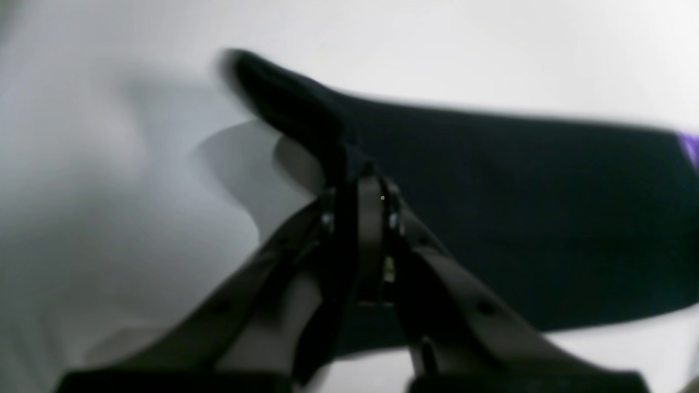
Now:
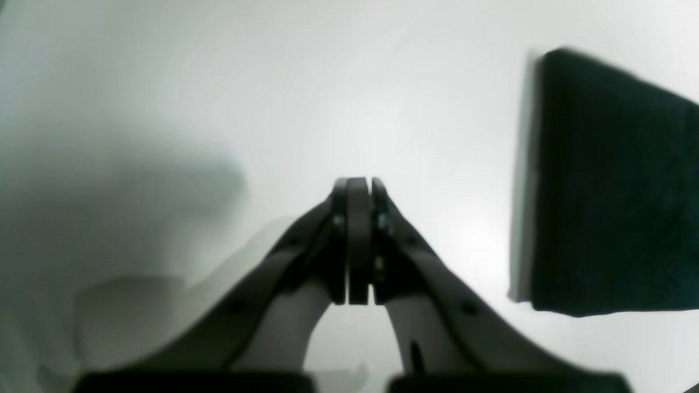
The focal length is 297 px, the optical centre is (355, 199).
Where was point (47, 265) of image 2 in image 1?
[25, 365]
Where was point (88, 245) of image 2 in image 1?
[63, 341]
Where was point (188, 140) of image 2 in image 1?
[153, 228]
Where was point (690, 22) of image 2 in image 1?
[608, 58]
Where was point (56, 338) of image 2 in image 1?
out of view
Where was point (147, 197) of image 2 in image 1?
[117, 287]
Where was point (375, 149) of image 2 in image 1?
hidden
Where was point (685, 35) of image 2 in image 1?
[605, 71]
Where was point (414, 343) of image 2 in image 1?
on the gripper
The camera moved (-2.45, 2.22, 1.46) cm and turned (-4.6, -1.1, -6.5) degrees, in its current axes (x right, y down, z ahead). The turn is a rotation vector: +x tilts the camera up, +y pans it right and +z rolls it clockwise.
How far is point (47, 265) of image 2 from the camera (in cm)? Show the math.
In image 1: (25, 365)
Lens distortion: too large to triangulate
Depth by eye ≈ 14.6 cm
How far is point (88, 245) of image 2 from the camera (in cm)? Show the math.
In image 1: (63, 341)
Lens distortion: small
Without the rotation = (63, 341) rotated by (4.6, 1.1, 6.5) degrees = (70, 279)
Parallax in y = 279 − 245 = 34 px
Pixels from centre = 279 − 199 = 80 px
Depth = (focal length × move down − pixels from centre × move ahead) / parallax = (297 × 2.22 − 80 × 1.46) / 34 = (659.34 − 116.8) / 34 = 542.54 / 34 = 16.0 cm
